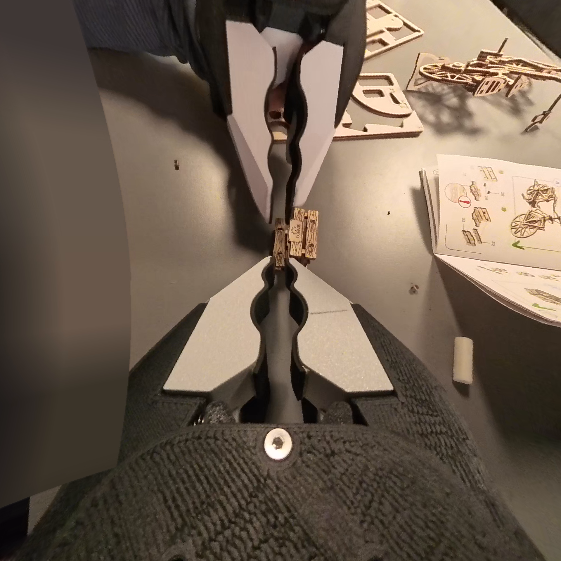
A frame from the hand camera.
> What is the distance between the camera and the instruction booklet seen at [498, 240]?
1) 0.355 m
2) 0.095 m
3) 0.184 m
3
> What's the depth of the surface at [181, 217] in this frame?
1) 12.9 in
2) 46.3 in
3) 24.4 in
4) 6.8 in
4
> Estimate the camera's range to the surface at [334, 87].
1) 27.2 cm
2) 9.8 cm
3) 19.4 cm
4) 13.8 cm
4
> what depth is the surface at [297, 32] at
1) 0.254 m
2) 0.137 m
2
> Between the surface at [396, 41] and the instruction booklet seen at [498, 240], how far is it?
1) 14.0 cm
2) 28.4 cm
2
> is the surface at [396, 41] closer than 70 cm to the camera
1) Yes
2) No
1
